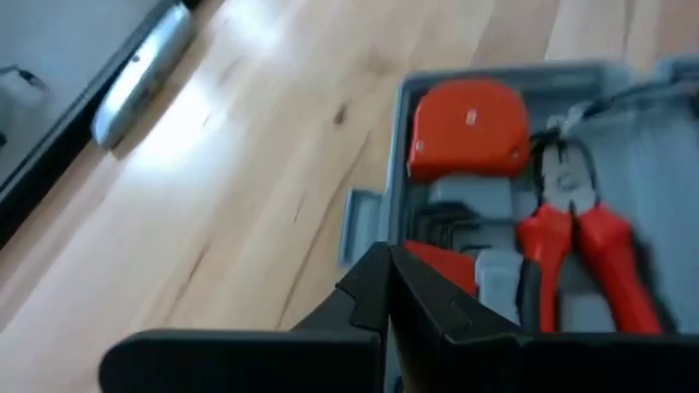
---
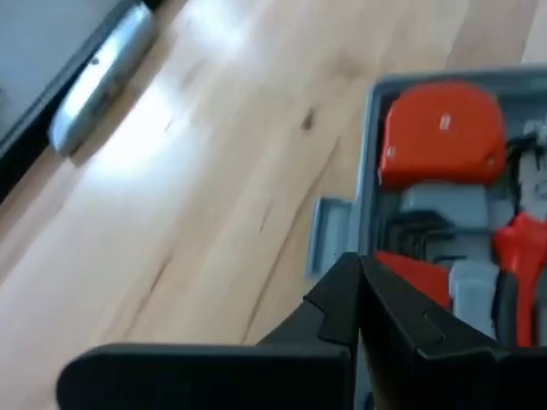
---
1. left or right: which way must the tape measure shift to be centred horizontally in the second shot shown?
left
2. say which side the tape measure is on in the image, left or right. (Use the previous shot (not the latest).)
right
